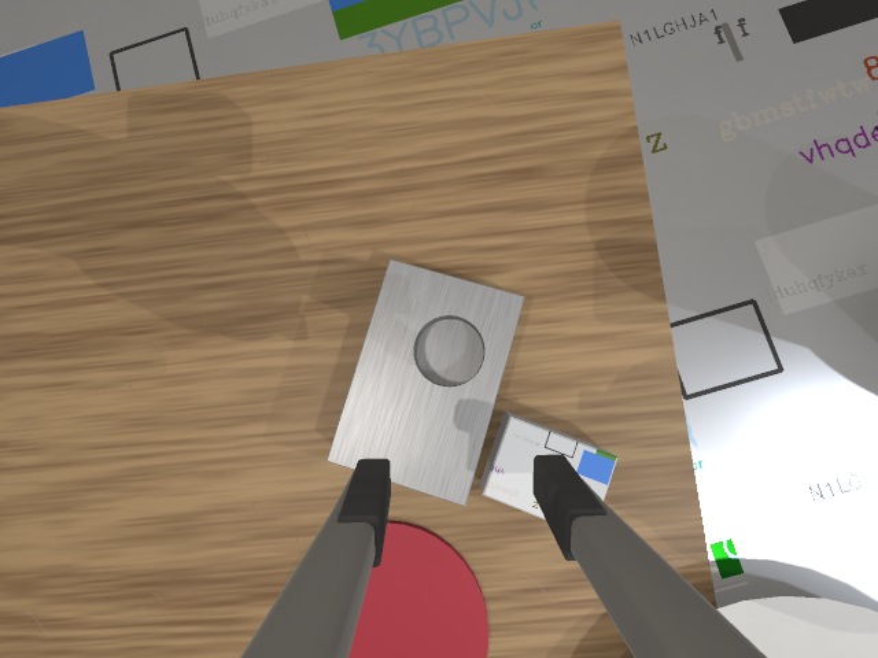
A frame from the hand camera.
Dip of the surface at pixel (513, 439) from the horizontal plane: 0 degrees
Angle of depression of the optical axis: 83 degrees
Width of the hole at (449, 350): 3.4 cm
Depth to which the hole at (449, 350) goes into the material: 1.4 cm
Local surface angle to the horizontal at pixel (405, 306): 0 degrees
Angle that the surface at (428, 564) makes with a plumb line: 90 degrees
